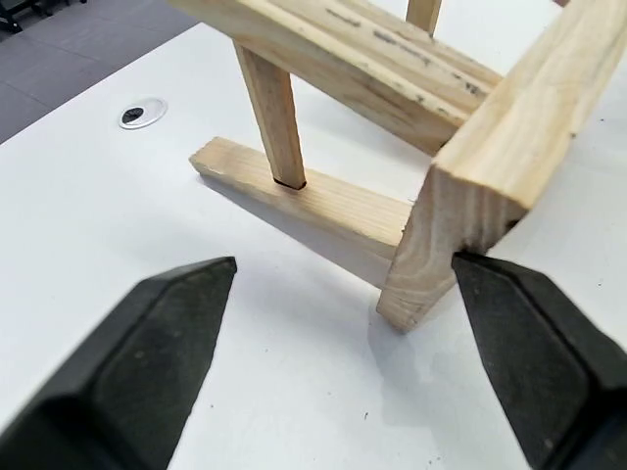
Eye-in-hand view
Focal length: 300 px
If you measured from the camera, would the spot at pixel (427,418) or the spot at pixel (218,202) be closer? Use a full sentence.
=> For the spot at pixel (427,418) versus the spot at pixel (218,202), closer to the camera is the spot at pixel (427,418).
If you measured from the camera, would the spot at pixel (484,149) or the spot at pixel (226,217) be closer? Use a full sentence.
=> For the spot at pixel (484,149) versus the spot at pixel (226,217), closer to the camera is the spot at pixel (484,149).
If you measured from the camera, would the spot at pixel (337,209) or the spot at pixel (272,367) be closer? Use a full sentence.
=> For the spot at pixel (337,209) versus the spot at pixel (272,367), closer to the camera is the spot at pixel (272,367).
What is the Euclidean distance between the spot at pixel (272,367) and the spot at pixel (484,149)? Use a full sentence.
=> The segment joining the spot at pixel (272,367) and the spot at pixel (484,149) has a length of 15.8 centimetres.
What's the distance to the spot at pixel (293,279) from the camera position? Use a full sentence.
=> The depth of the spot at pixel (293,279) is 21.1 centimetres.
